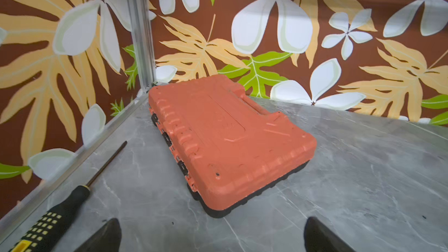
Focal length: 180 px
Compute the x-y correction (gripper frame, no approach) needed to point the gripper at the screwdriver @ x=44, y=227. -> left by 6.8 in / down by 3.3 in
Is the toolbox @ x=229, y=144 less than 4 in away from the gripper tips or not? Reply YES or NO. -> NO
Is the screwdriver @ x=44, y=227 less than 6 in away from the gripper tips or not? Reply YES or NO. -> NO
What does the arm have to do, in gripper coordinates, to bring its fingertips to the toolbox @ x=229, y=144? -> right by 1.0 in / down by 1.9 in / forward by 6.0 in
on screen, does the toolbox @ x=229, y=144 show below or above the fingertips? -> above
